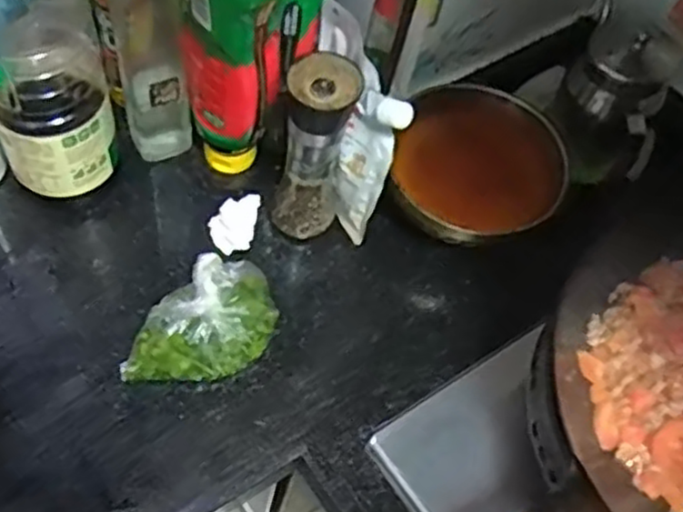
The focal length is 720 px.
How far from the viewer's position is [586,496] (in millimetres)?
448

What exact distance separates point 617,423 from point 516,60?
1.419 ft

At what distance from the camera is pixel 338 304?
689mm

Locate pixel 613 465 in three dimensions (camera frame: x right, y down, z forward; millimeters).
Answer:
(202, 158, 550)

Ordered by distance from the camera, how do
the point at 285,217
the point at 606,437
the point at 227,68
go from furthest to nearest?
1. the point at 285,217
2. the point at 227,68
3. the point at 606,437

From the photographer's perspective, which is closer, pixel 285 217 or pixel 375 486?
pixel 375 486

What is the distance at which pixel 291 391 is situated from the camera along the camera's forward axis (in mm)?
630

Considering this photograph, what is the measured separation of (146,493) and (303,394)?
0.527ft

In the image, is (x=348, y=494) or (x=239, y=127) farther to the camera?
(x=239, y=127)

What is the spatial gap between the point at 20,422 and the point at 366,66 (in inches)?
16.11

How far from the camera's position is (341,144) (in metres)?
0.646

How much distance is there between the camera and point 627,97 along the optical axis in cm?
74.3

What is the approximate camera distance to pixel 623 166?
0.748 meters

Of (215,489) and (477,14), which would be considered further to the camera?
(477,14)

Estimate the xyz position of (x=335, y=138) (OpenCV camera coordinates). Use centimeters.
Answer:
(-0.8, -9.5, 61.0)

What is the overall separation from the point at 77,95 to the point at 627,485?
531 millimetres

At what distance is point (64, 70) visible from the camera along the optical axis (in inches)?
22.92

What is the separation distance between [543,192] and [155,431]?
426mm

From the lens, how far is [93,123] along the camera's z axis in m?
0.624

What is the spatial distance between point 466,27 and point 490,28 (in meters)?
0.043

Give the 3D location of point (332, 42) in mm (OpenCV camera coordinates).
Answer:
(-11, -179, 638)

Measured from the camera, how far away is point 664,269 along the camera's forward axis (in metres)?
0.606

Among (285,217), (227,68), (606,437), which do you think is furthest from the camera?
(285,217)
